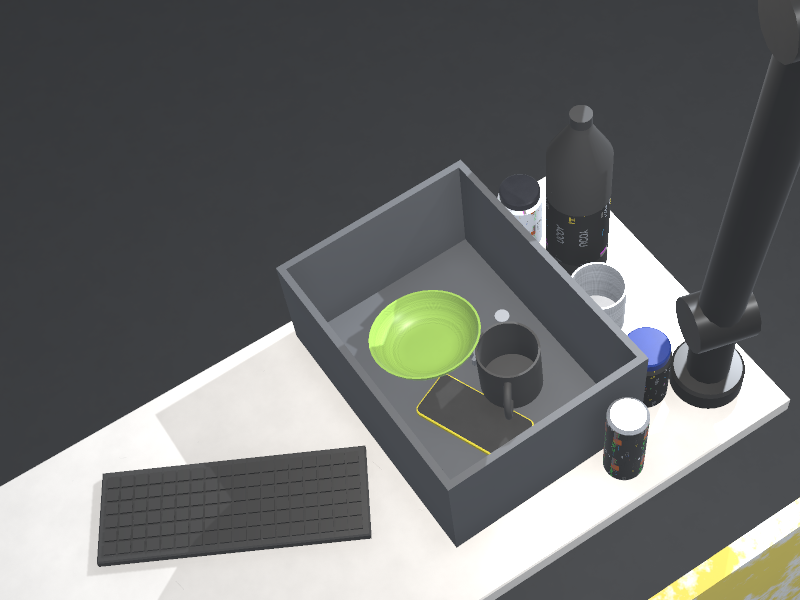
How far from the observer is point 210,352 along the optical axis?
2.884 metres

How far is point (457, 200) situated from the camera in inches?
72.04

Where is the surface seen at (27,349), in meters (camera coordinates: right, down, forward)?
(-0.848, 0.113, 2.935)

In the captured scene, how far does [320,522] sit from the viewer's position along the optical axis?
1.671m

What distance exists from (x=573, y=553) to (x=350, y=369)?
1076 mm

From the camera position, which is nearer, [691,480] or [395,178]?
[691,480]

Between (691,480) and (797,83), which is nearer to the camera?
(797,83)

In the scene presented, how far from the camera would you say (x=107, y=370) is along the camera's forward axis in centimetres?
288.3

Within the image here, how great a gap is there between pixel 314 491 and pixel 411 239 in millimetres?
386

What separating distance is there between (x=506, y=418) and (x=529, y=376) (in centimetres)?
6.3

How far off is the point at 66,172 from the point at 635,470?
6.580 feet

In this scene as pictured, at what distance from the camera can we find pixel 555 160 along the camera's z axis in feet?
5.481

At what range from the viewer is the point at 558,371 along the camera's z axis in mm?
1774

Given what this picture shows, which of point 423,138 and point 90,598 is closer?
point 90,598

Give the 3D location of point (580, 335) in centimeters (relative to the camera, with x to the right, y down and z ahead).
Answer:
(24.0, 4.7, 171.2)

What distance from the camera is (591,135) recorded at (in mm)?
1639

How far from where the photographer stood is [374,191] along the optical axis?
10.150 feet
